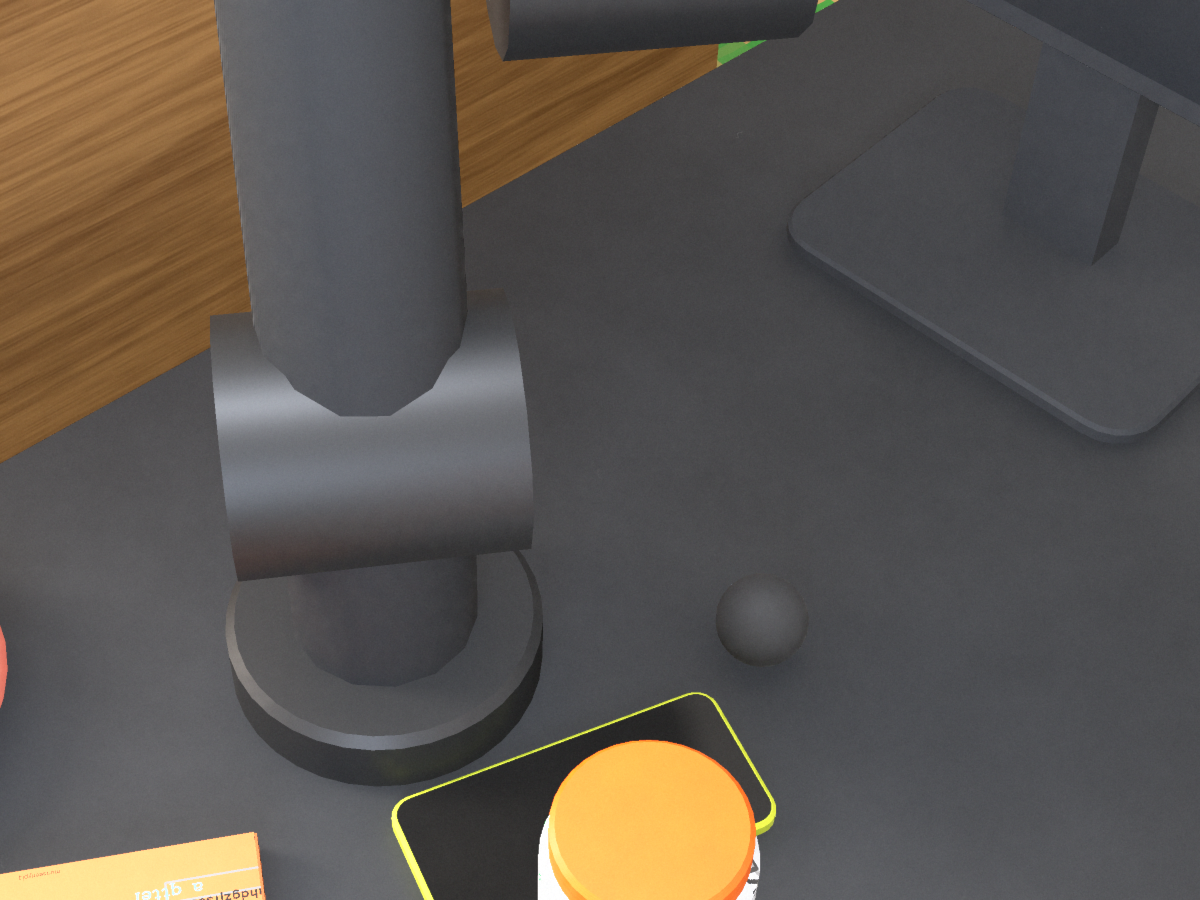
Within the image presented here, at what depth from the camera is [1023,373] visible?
1.017m

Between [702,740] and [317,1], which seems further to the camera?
[702,740]

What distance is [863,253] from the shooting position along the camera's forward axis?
106.8 cm

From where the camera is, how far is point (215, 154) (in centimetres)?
132.3

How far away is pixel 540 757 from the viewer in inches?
34.20

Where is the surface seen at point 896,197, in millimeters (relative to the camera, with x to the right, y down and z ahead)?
(154, -131, 1097)

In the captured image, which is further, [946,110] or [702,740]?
[946,110]

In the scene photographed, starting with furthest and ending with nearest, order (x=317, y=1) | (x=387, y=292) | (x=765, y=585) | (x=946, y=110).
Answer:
(x=946, y=110)
(x=765, y=585)
(x=387, y=292)
(x=317, y=1)

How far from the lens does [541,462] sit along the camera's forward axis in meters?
0.984

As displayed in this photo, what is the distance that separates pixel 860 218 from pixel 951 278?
60mm

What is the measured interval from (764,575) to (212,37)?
1.833 ft

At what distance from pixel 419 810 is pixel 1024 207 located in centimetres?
45.5

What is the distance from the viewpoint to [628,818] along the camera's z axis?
0.704m

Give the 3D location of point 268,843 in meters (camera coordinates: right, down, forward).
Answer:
(-0.133, 0.158, 0.848)

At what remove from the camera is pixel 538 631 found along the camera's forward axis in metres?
0.881

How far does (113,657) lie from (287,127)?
309 millimetres

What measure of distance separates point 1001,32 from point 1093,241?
0.202 m

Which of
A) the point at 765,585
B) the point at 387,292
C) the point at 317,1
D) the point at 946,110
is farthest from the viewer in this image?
the point at 946,110

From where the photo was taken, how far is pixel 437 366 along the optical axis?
2.467 feet

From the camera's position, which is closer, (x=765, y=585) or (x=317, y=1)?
(x=317, y=1)

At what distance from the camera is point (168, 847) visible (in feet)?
2.725

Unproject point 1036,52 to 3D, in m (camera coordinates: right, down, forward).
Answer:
(0.247, -0.225, 1.195)

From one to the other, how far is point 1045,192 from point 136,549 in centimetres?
47.9
